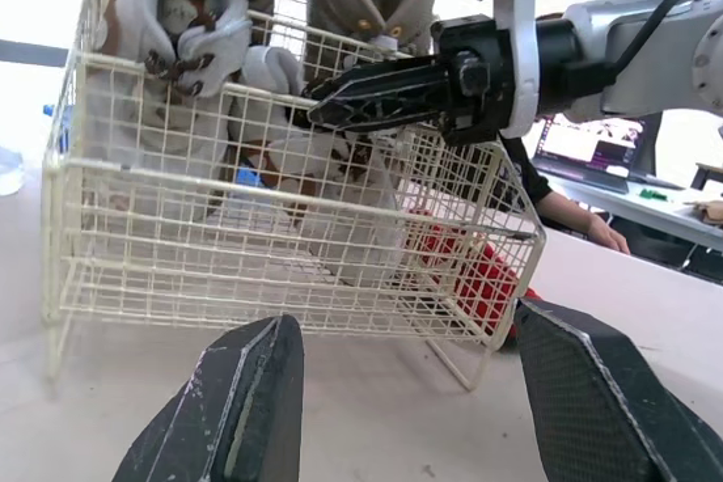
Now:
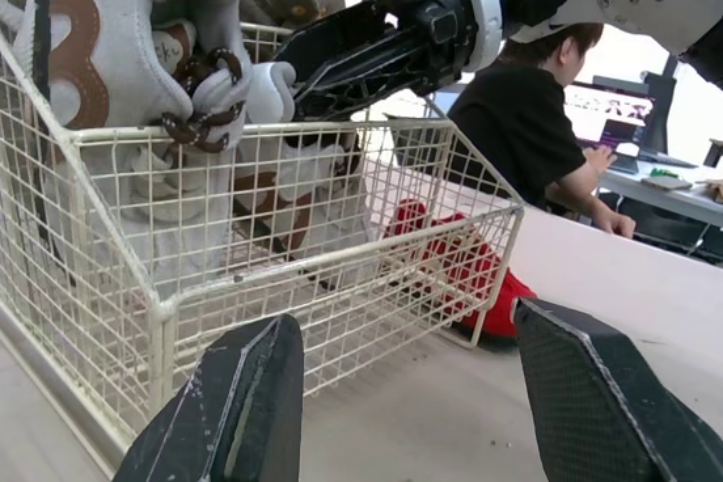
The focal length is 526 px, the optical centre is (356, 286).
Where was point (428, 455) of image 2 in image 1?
[444, 443]
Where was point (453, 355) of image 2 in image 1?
[462, 354]
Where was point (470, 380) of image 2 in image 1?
[480, 377]
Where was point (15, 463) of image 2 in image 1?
[53, 438]
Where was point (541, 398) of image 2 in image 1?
on the gripper
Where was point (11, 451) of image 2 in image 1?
[49, 427]
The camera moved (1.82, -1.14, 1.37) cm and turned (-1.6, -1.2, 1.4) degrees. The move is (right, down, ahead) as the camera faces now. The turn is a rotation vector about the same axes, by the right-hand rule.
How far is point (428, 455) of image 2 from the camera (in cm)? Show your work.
Same point in image 1: (444, 443)
Lens distortion: small
Without the rotation = (444, 443) rotated by (1.6, 1.2, -1.4) degrees = (458, 425)
Shift in x = 458 - 428 = 30 px
Pixels from centre = 458 - 356 = 102 px
Depth = (focal length * move right - pixels from centre * move ahead) / shift = (526 * 1.82 - 102 * 1.37) / 30 = (957.32 - 139.74) / 30 = 817.58 / 30 = 27.3 cm
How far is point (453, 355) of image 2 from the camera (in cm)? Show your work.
Same point in image 1: (462, 354)
Lens distortion: small
Without the rotation = (462, 354) rotated by (1.6, 1.2, -1.4) degrees = (475, 337)
Shift in x = 475 - 453 = 22 px
Pixels from centre = 475 - 356 = 119 px
Depth = (focal length * move right - pixels from centre * move ahead) / shift = (526 * 1.82 - 119 * 1.37) / 22 = (957.32 - 163.03) / 22 = 794.29 / 22 = 36.1 cm
